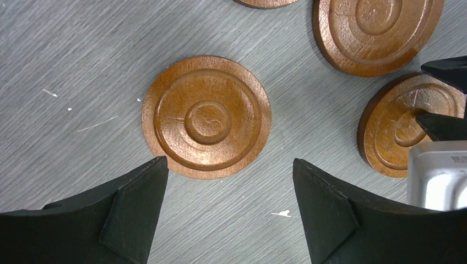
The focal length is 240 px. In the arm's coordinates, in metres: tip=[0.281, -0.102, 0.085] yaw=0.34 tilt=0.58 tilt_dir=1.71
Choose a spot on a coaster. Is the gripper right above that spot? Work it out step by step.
Coaster: pixel (206, 106)
Spot straight below the gripper: (220, 132)
Gap right in the image ≈ -0.012 m
Gap up in the image ≈ 0.022 m
Image right, in the arm's axes = (cos(yaw), sin(yaw)) = (cos(0.34), sin(0.34)) = (0.943, 0.333)
Image up, in the arm's axes = (-sin(yaw), cos(yaw)) = (-0.333, 0.943)
Move = gap right × image right + gap up × image up = -0.012 × (0.943, 0.333) + 0.022 × (-0.333, 0.943) = (-0.019, 0.017) m
Target = tip + move = (0.281, -0.102) + (-0.019, 0.017) = (0.262, -0.085) m
Length of the move = √((-0.019)² + 0.017²) = 0.025 m
Lined up (within 0.02 m)? 0.025 ≥ 0.02, so no
